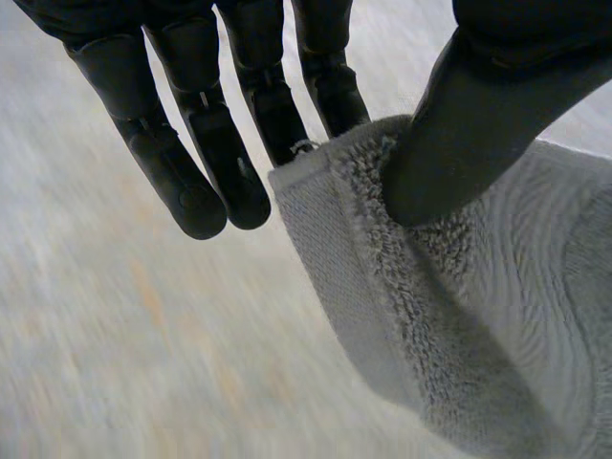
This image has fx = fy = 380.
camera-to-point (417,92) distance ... 29.0 inches
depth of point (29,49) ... 28.0 inches
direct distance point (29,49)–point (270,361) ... 29.2 inches
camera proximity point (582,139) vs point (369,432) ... point (369,432)
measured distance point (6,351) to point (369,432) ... 18.4 inches
